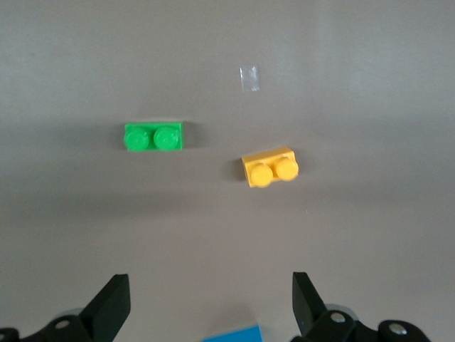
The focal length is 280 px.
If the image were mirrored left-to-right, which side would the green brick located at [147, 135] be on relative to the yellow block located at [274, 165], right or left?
right
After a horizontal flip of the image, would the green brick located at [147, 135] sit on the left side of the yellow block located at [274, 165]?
no
